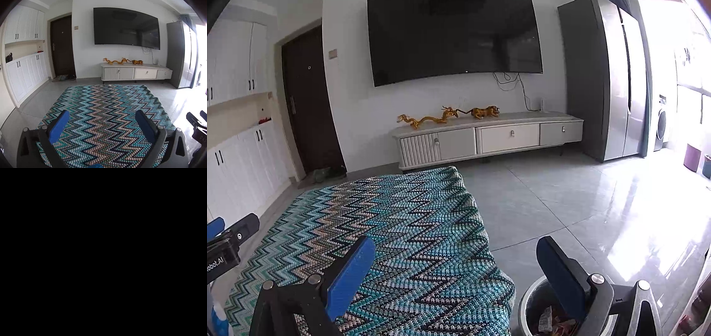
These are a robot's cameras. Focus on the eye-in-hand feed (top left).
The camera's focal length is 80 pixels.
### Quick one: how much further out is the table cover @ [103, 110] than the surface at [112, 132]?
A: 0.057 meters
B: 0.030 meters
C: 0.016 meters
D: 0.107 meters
D

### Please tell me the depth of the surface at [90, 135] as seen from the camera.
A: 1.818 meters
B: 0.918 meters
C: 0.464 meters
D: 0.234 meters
D

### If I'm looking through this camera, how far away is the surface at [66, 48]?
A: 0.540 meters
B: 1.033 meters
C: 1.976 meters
C

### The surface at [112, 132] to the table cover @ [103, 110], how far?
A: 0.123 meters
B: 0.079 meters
A

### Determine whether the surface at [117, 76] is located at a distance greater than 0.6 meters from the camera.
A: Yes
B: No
A

